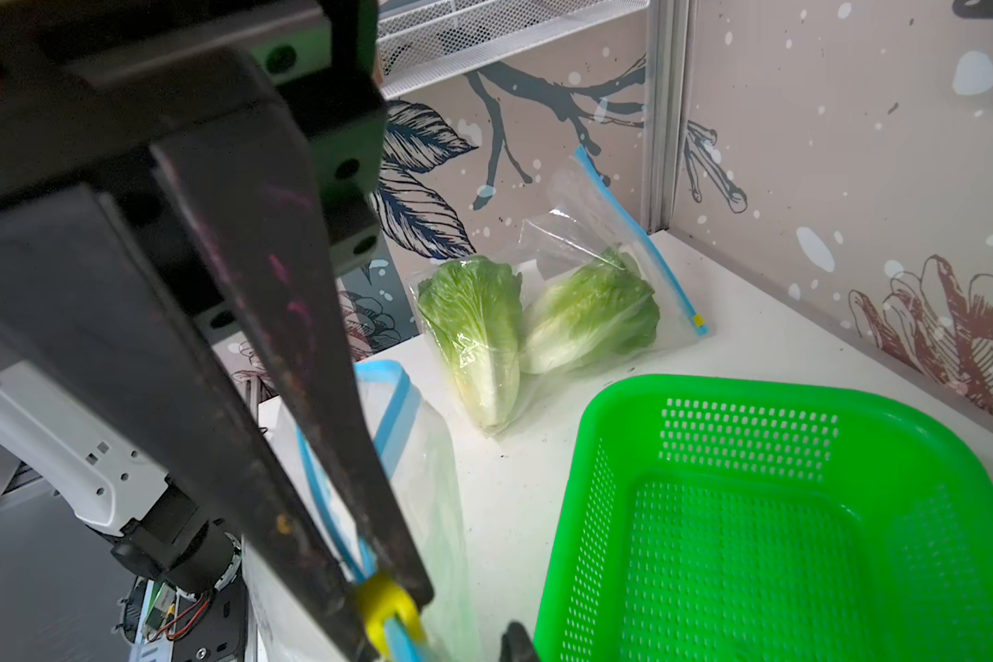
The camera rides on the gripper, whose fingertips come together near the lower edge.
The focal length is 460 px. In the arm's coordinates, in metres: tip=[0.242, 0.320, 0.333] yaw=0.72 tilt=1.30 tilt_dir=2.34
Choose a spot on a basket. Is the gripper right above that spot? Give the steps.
Basket: at (798, 633)
Going straight down, the gripper lands at: (459, 644)
Gap right in the picture ≈ 0.208 m
Gap up in the picture ≈ 0.105 m
Picture right, in the arm's axes = (cos(yaw), sin(yaw)) = (cos(0.72), sin(0.72)) = (0.752, 0.659)
Picture up, in the arm's axes = (-sin(yaw), cos(yaw)) = (-0.659, 0.752)
Move = gap right × picture right + gap up × picture up = 0.208 × (0.752, 0.659) + 0.105 × (-0.659, 0.752) = (0.087, 0.216) m
Target = tip + move = (0.242, 0.320) + (0.087, 0.216) = (0.329, 0.536) m
Distance to move = √(0.087² + 0.216²) = 0.233 m
Lined up (within 0.02 m)? 0.233 ≥ 0.02, so no
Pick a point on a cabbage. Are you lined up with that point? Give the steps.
Cabbage: at (470, 306)
Going straight down, the gripper lands at: (459, 644)
Gap right in the picture ≈ -0.020 m (measured in the arm's xy plane; from this camera angle, the point appears right of the landing spot)
Gap up in the picture ≈ 0.396 m
Picture right, in the arm's axes = (cos(yaw), sin(yaw)) = (cos(0.72), sin(0.72)) = (0.752, 0.659)
Picture up, in the arm's axes = (-sin(yaw), cos(yaw)) = (-0.659, 0.752)
Move = gap right × picture right + gap up × picture up = -0.020 × (0.752, 0.659) + 0.396 × (-0.659, 0.752) = (-0.276, 0.285) m
Target = tip + move = (0.242, 0.320) + (-0.276, 0.285) = (-0.034, 0.605) m
Distance to move = √((-0.276)² + 0.285²) = 0.397 m
Lined up (within 0.02 m)? 0.397 ≥ 0.02, so no
